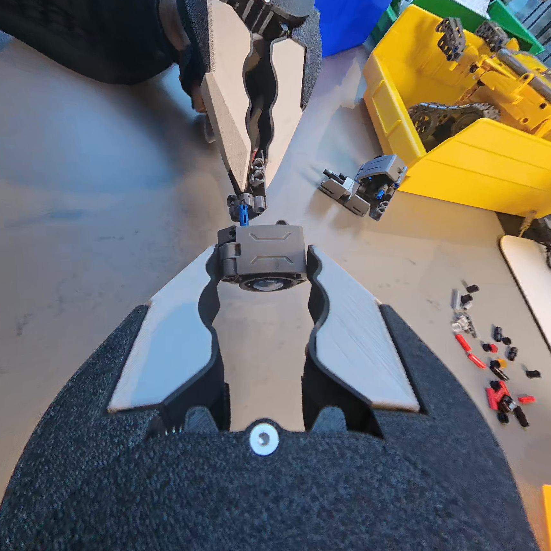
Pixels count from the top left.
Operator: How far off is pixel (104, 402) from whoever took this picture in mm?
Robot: 61 millimetres.
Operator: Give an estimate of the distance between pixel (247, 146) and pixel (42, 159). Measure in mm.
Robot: 161 millimetres.
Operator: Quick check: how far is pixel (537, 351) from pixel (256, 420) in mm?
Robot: 306 millimetres.
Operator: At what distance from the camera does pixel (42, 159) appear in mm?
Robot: 183 millimetres.
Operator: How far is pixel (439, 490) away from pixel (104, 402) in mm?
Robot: 71 millimetres.
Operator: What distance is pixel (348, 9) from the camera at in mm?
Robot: 344 millimetres.
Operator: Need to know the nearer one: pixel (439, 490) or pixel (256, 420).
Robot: Pixel (439, 490).
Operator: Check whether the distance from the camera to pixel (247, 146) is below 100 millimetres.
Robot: No.
